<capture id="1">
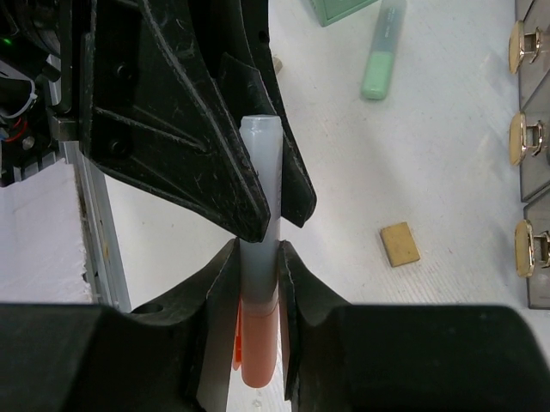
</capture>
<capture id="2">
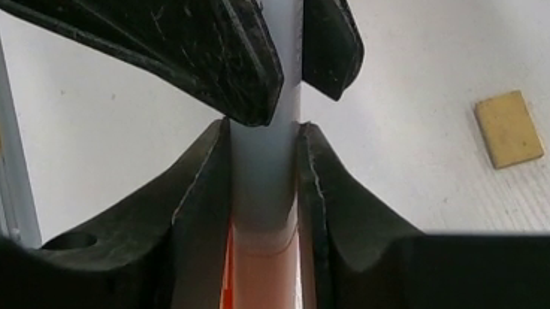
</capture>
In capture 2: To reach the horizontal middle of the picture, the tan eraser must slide left.
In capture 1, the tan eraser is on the right.
